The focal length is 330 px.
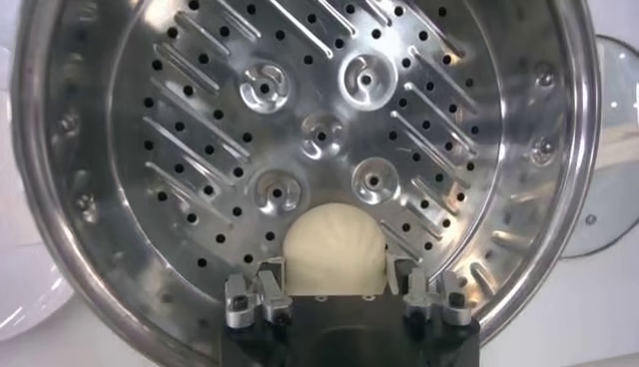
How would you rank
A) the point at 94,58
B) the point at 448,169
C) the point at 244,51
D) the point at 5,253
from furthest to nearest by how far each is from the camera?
the point at 5,253, the point at 448,169, the point at 244,51, the point at 94,58

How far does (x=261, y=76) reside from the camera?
22.4 centimetres

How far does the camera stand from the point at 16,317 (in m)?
0.349

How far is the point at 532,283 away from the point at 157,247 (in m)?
0.245

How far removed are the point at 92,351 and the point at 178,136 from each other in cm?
31.8

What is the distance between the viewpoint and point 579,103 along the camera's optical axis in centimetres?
18.5

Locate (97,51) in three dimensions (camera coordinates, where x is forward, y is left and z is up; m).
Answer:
(0.189, 0.131, 0.080)

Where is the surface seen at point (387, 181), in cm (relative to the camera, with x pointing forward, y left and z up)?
(24.2, -4.8, 0.6)

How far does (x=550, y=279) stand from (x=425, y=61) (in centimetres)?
38.6

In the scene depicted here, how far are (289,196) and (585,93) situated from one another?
189 millimetres

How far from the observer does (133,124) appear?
0.219 m

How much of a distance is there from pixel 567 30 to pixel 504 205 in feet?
0.370

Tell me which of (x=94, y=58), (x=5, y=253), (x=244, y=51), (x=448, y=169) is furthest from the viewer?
(x=5, y=253)

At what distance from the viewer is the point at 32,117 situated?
0.494 ft

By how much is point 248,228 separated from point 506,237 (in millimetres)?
179

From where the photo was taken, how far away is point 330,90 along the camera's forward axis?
0.230 m

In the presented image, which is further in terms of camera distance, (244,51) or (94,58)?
(244,51)

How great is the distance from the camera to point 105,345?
0.378m

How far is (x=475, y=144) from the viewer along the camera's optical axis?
0.247 meters

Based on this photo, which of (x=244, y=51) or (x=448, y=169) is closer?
(x=244, y=51)

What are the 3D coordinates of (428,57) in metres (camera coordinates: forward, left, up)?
(0.238, -0.078, 0.096)

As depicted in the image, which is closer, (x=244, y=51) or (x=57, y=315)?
(x=244, y=51)

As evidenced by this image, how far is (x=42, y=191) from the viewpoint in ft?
0.503
